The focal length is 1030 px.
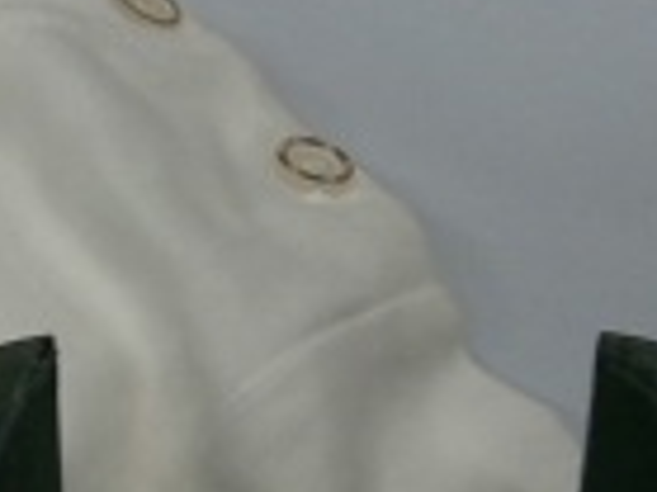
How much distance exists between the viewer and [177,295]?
0.11 metres

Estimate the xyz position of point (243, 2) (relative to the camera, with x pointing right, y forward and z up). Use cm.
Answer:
(-1.8, 21.3, 4.9)

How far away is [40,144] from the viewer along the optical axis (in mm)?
124

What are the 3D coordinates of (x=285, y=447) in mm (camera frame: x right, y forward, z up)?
(-4, 95, -19)

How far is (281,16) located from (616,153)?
0.236 feet

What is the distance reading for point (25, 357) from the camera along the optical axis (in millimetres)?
87

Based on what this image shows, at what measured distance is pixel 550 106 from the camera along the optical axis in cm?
18.5

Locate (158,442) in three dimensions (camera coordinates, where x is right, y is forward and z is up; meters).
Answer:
(-0.017, 0.097, -0.019)

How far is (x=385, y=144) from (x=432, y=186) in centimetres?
1.3

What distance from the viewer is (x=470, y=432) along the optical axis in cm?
10.5

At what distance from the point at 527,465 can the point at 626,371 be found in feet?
0.07

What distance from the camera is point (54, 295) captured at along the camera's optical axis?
0.361 feet

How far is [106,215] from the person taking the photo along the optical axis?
0.12 metres

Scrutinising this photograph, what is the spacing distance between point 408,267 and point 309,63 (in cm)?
8.7

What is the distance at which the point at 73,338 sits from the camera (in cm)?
10.6

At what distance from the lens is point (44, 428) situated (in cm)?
8.4
